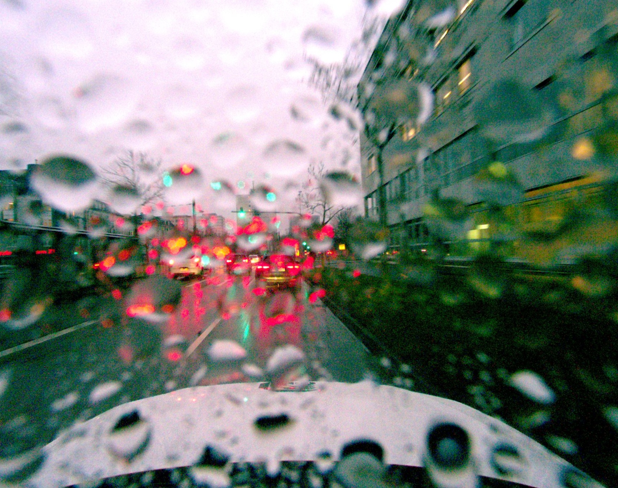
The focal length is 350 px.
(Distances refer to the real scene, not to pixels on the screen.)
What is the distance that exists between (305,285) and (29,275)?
943cm

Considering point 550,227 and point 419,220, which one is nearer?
point 550,227

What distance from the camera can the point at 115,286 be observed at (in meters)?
15.7

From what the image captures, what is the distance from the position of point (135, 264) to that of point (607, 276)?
20445 mm

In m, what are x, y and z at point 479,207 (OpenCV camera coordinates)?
(7.98, -1.70, 17.17)

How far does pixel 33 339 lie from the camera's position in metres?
6.05

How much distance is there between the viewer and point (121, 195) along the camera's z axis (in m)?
21.6

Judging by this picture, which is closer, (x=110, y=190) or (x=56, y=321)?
(x=56, y=321)

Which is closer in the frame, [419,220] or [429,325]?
[429,325]

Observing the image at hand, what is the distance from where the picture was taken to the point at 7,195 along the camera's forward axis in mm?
57891

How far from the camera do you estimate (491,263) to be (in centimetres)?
1593

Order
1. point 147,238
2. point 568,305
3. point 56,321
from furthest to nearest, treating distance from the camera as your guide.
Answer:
point 147,238, point 56,321, point 568,305

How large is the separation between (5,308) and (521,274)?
1588cm

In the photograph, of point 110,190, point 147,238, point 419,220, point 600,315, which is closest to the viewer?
point 600,315

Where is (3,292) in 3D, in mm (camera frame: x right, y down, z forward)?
(-9091, 1407, 9565)

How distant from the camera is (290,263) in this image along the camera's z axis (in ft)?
43.5

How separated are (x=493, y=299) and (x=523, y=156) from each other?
9352mm

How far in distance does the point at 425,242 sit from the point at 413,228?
2022mm

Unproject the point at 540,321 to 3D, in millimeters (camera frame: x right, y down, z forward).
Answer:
(3218, 1080, 5134)

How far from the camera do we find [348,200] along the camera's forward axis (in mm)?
21215

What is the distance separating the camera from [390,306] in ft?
25.8

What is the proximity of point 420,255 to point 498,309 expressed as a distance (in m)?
19.1

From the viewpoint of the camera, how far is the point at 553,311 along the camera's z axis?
5663 mm
